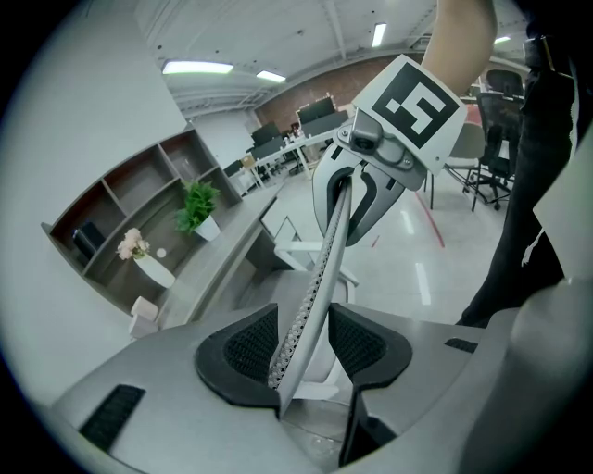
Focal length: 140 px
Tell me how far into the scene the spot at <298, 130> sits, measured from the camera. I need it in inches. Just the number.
88.8
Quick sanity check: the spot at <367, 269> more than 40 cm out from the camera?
yes
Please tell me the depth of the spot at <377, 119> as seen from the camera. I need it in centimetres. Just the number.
8.6
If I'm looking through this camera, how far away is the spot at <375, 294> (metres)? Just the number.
0.778
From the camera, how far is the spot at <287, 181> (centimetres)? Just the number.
330.7
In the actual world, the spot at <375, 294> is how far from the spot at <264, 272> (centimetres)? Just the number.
75.5
